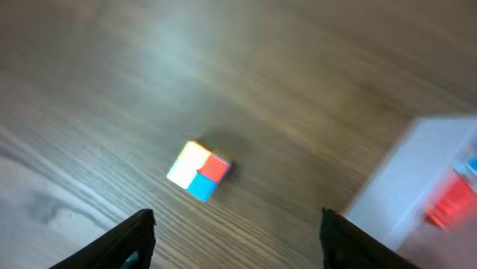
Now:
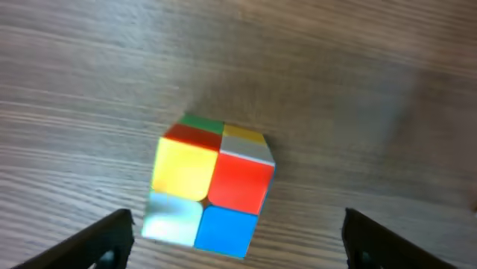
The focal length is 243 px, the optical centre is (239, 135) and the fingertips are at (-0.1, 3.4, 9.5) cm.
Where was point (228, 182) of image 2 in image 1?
[209, 165]
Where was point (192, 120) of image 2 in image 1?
[203, 141]
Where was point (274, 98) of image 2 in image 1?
[243, 146]
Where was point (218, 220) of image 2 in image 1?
[200, 180]
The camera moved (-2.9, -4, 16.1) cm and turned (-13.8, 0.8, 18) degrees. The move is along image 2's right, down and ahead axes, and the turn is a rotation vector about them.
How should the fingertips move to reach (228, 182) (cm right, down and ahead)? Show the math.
Match in image 1: (209, 165)
Lens distortion: small
Without the rotation = (209, 165) rotated by (13.8, -0.8, -18) degrees = (207, 115)
Parallax in y = 115 − 182 = -67 px
Pixels from centre = 115 − 135 = -20 px
Depth = (focal length × move down − pixels from centre × move ahead) ÷ parallax = (243 × (-4) − (-20) × 16.1) ÷ (-67) = (-972 − (-322)) ÷ (-67) = -650 ÷ (-67) = 9.7 cm
Right of the camera = (x − centre x) × depth ÷ focal length = (228 − 239) × 9.7 ÷ 243 = -0.4 cm
Down from the camera = (y − centre y) × depth ÷ focal length = (182 − 135) × 9.7 ÷ 243 = 1.9 cm
From the fingertips = (right, down, depth) − fingertips = (-0.4, 1.9, 9.7) − (-0.1, 3.4, 9.5) = (-0.3, -1.5, 0.2) cm
Is that point where the fingertips would close? maybe
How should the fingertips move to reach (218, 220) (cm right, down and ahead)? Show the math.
Match in image 1: (200, 180)
Lens distortion: small
Without the rotation = (200, 180) rotated by (13.8, -0.8, -18) degrees = (204, 132)
Parallax in y = 132 − 220 = -88 px
Pixels from centre = 132 − 135 = -3 px
Depth = (focal length × move down − pixels from centre × move ahead) ÷ parallax = (243 × (-4) − (-3) × 16.1) ÷ (-88) = (-972 − (-48.3)) ÷ (-88) = -923.7 ÷ (-88) = 10.5 cm
Right of the camera = (x − centre x) × depth ÷ focal length = (218 − 239) × 10.5 ÷ 243 = -0.9 cm
Down from the camera = (y − centre y) × depth ÷ focal length = (220 − 135) × 10.5 ÷ 243 = 3.7 cm
From the fingertips = (right, down, depth) − fingertips = (-0.9, 3.7, 10.5) − (-0.1, 3.4, 9.5) = (-0.8, 0.3, 1.0) cm
Is that point where the fingertips would close? maybe
